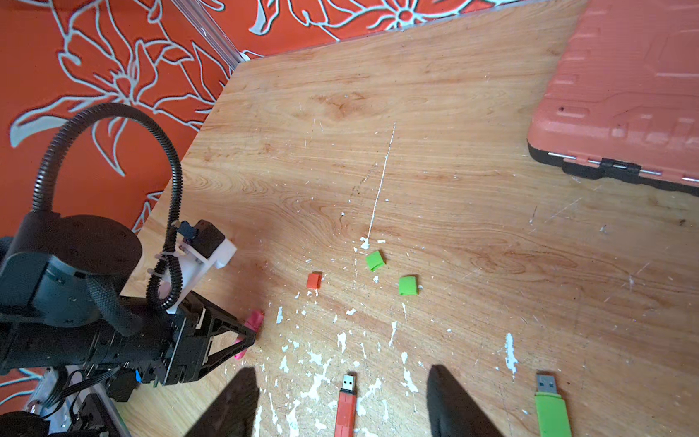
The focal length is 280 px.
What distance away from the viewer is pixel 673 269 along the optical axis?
21.5 centimetres

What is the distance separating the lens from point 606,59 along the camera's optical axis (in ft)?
0.818

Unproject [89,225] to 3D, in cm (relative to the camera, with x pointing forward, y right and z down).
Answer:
(21.6, -20.7, 0.6)

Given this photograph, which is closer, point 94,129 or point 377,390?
point 377,390

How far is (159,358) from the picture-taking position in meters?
0.273

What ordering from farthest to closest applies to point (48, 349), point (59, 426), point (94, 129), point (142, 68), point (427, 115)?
point (142, 68) > point (94, 129) > point (59, 426) > point (427, 115) > point (48, 349)

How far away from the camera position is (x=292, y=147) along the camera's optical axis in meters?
0.496

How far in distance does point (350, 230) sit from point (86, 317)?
26.3 centimetres

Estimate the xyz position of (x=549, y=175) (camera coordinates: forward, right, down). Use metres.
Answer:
(0.282, 0.200, -0.040)

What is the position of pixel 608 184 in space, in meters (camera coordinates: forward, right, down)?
(0.257, 0.234, -0.028)

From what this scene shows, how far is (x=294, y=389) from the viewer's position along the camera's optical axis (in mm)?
307

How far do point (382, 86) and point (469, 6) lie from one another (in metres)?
0.173

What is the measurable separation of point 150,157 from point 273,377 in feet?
2.012

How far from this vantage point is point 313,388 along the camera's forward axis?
29.7cm

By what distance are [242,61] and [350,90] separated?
18.76 inches

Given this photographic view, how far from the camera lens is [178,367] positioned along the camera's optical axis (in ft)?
0.903

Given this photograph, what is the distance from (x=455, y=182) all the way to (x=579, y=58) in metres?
0.147

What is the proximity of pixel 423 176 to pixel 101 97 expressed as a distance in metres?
0.689

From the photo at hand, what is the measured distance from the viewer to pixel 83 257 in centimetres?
19.8

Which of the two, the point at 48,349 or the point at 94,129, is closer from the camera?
the point at 48,349

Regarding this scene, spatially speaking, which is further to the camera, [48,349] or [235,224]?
[235,224]

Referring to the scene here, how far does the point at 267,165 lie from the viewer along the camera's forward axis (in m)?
0.508

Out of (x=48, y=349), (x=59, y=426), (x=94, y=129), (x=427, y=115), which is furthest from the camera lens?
(x=94, y=129)
